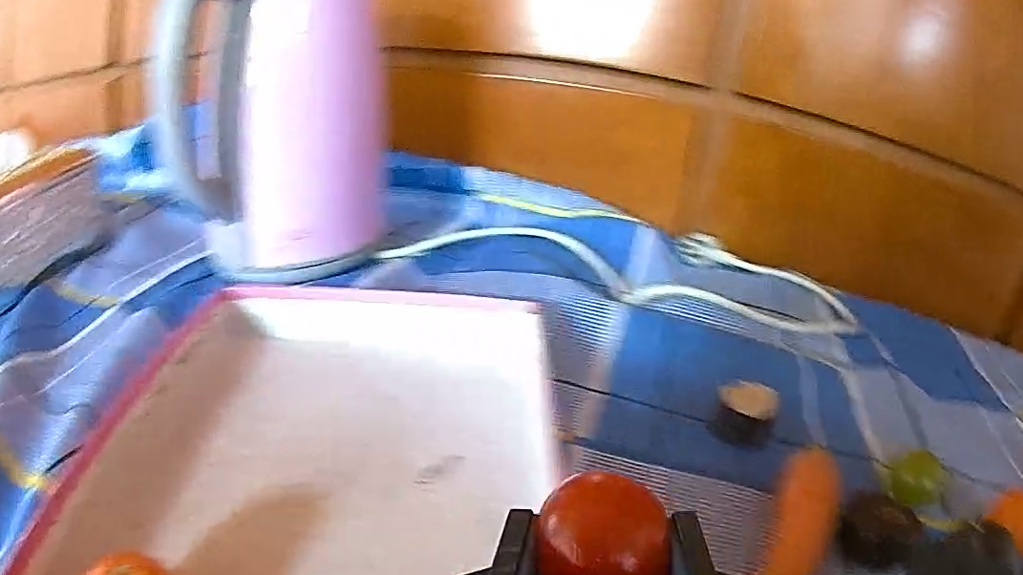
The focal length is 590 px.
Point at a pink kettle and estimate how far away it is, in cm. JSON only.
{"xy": [282, 161], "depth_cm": 32.8}
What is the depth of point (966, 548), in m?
0.154
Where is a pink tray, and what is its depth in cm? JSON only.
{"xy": [319, 455], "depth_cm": 23.4}
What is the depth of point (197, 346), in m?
0.255
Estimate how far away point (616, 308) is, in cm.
38.8
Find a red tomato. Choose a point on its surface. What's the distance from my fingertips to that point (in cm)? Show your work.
Where the fingertips would meet: at (597, 524), depth ≈ 13.1 cm
Red tomato: at (601, 532), depth ≈ 11.1 cm
Ahead = object depth - fingertip depth = 11.1 - 13.1 = -2.0 cm
Right of the fingertips ≈ 0.1 cm
Down from the fingertips ≈ -0.4 cm
Distance = sqrt(ahead^2 + right^2 + down^2) = sqrt((-2.0)^2 + 0.1^2 + (-0.4)^2) = 2.0 cm
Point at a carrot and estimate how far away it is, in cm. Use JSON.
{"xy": [807, 498], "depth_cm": 24.3}
